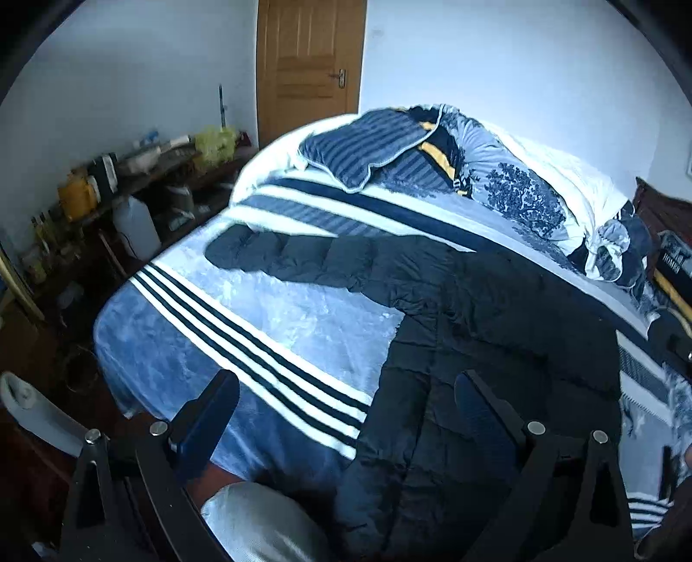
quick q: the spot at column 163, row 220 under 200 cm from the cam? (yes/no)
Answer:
Yes
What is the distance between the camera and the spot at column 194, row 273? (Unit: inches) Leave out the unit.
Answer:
19.5
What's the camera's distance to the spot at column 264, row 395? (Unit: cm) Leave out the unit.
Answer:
33.8
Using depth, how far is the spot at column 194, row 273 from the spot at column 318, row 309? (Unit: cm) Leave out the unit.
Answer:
28.5
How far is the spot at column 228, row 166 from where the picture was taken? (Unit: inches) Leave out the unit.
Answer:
54.7
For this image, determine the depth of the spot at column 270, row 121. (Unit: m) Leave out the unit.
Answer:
2.027
